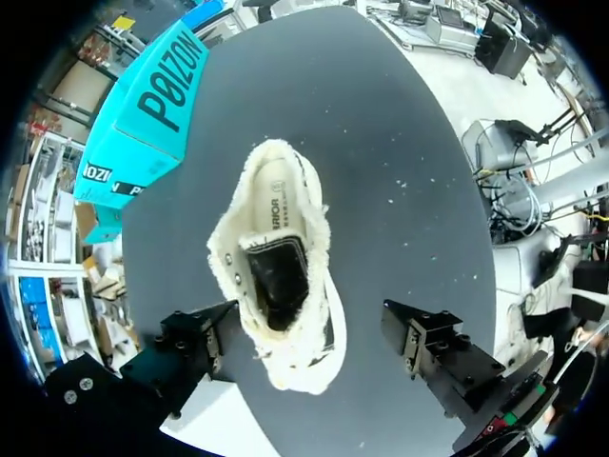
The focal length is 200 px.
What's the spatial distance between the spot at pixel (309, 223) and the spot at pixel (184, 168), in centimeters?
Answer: 27.8 centimeters
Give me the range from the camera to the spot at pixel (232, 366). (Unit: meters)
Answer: 0.230 meters
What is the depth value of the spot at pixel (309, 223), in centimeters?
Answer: 12.6 centimeters
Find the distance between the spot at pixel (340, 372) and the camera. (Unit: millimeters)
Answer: 198 millimeters
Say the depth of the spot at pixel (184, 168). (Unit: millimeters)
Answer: 276 millimeters
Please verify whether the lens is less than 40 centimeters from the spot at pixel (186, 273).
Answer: yep
